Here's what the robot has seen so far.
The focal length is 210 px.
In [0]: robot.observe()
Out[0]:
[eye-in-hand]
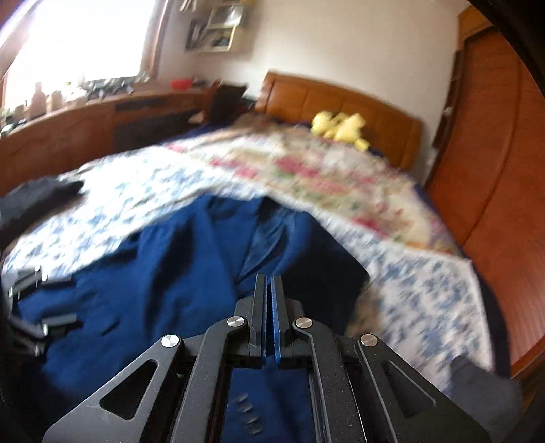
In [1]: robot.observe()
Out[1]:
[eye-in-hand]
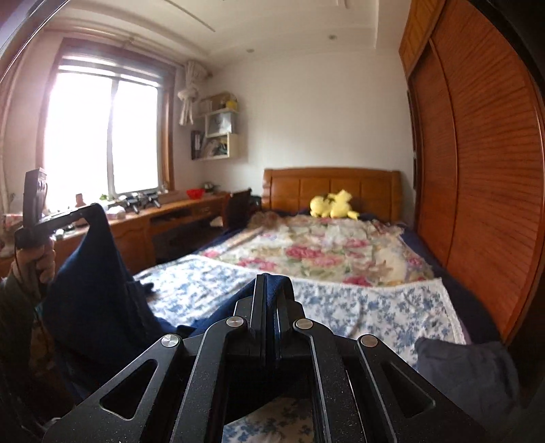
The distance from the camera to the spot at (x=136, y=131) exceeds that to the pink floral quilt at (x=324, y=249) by 13.4 inches.
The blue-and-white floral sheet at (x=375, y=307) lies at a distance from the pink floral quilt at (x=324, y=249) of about 27.3 inches.
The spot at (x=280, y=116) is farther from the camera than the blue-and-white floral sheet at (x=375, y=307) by 57.2 inches.
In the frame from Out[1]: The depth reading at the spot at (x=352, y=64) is 65.0 inches.
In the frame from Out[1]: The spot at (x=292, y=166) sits 86.5 inches from the camera.
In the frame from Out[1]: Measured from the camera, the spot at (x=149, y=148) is 73.9 inches away.
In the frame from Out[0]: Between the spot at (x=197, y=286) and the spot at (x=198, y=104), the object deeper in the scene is the spot at (x=198, y=104).
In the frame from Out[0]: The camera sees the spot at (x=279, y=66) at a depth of 59.9 inches.
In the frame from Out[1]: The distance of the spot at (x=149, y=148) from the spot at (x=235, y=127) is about 40.0 inches.
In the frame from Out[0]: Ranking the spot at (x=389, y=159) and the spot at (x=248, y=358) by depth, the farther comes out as the spot at (x=389, y=159).
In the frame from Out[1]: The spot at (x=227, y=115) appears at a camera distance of 83.6 inches.
